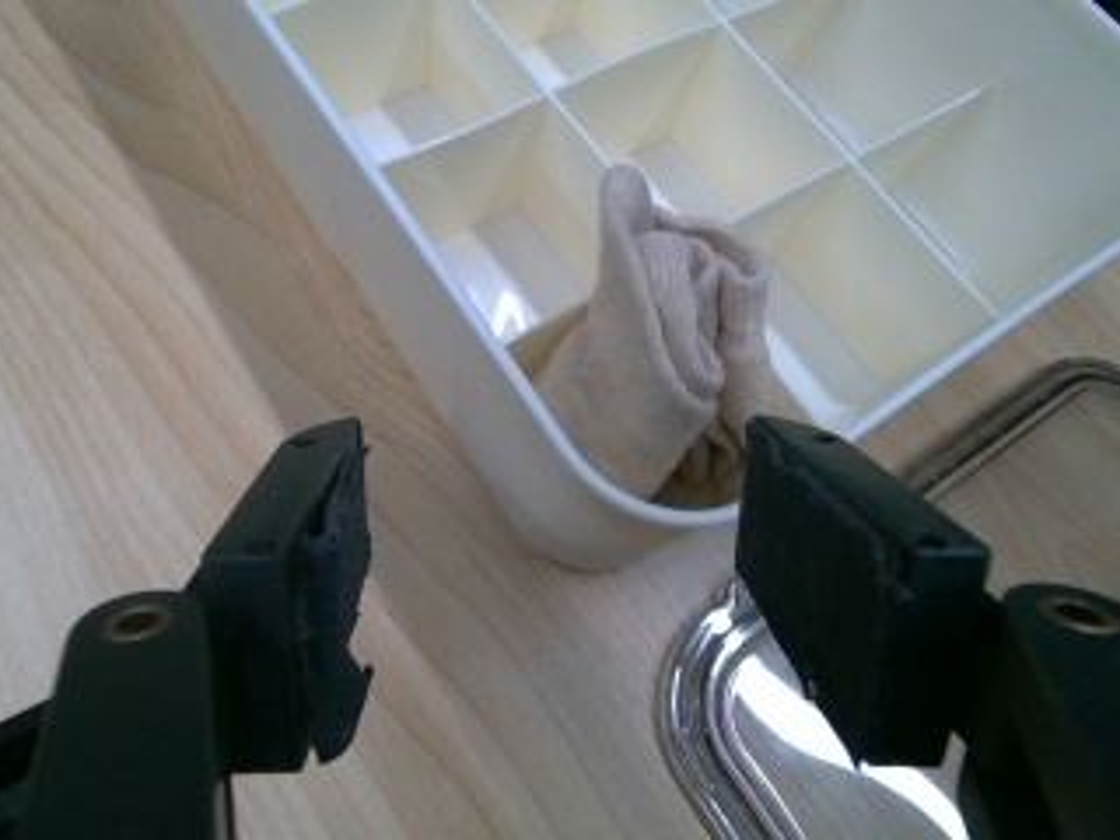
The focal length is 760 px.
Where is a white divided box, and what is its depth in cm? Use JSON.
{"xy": [946, 148], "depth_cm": 25.1}
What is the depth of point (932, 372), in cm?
15.1
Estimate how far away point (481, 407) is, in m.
0.166
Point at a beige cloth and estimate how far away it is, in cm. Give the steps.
Location: (652, 379)
Edges: (587, 316), (766, 376)
Apparent span = √((766 − 587)² + (376 − 316)²) = 189 px
True span ≈ 3.8 cm
Depth = focal length × true span / apparent span = 760 × 3.8 / 189 = 15.3 cm
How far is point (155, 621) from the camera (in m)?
0.067
